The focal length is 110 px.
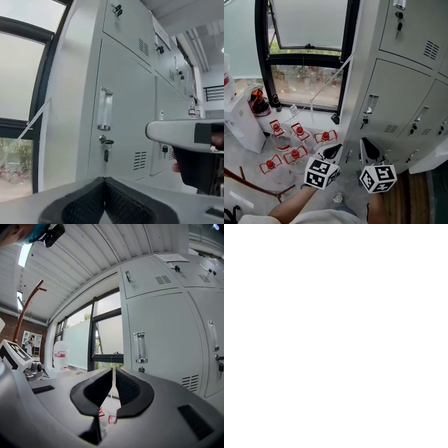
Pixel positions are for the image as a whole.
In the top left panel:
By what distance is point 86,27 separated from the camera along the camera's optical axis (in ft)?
1.084

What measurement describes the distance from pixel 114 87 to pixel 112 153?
17.9cm

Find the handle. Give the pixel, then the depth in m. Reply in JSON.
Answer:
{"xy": [105, 108], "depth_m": 0.286}

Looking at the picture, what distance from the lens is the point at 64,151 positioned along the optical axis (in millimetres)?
285

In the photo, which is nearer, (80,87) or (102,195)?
(102,195)

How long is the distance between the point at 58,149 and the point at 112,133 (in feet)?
0.600

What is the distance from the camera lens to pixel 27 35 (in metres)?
0.750

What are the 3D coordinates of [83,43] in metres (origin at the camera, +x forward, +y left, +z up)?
(0.316, 0.081, 0.211)

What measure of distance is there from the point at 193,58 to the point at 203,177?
6385mm

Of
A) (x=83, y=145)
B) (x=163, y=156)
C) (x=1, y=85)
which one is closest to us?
(x=83, y=145)

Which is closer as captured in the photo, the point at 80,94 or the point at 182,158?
the point at 182,158

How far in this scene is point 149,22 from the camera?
1.754 ft

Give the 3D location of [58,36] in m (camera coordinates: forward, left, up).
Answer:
(0.873, 0.458, 0.683)

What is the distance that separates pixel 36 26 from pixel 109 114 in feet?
3.605

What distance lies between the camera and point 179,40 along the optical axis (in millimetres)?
3785

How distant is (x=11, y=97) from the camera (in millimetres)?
721

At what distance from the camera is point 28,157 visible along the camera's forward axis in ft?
2.461

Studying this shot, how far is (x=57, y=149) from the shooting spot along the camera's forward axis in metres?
0.342
